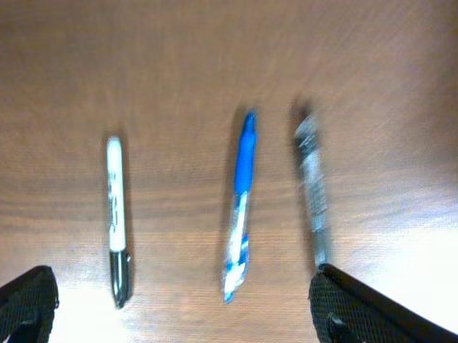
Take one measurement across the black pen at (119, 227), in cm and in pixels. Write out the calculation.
Actual size ≈ 13.7 cm
Edge pixels: (116, 136), (122, 307)
Size in the image = √((122 − 116)² + (307 − 136)²) = 171 px
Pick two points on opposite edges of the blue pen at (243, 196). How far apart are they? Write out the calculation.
Actual size ≈ 14.5 cm
Edge pixels: (232, 298), (254, 109)
Size in the image = √((254 − 232)² + (298 − 109)²) = 190 px
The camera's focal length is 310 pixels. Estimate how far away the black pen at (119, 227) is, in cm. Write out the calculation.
Depth = focal length × actual size / size in the image = 310 × 13.7 / 171 = 24.8 cm
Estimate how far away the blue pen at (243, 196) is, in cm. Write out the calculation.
Depth = focal length × actual size / size in the image = 310 × 14.5 / 190 = 23.7 cm
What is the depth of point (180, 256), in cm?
24.3
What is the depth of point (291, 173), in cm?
22.1
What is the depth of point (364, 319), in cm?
6.8
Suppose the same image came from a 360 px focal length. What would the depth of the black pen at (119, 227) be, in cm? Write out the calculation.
Depth = focal length × actual size / size in the image = 360 × 13.7 / 171 = 28.8 cm
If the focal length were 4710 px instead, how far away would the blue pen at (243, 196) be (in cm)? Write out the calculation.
Depth = focal length × actual size / size in the image = 4710 × 14.5 / 190 = 359.4 cm
